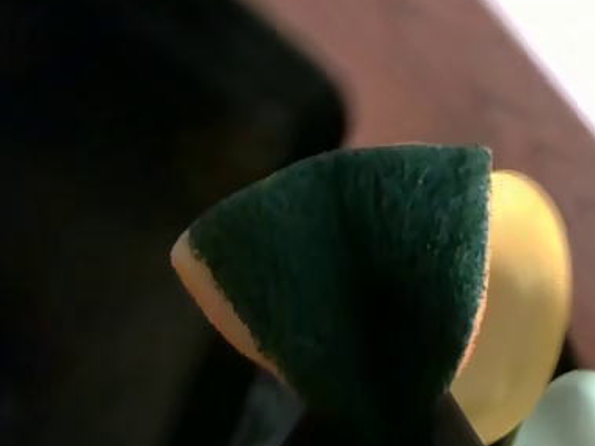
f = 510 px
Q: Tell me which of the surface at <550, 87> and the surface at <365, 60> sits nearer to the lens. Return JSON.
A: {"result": "surface at <365, 60>"}
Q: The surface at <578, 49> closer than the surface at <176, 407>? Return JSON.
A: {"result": false}
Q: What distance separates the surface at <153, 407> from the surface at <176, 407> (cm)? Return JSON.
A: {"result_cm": 1.0}
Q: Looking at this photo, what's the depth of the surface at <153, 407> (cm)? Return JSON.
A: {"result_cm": 23.4}
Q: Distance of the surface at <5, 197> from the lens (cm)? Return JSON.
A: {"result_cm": 21.2}
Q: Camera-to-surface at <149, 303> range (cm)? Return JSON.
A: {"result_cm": 23.8}
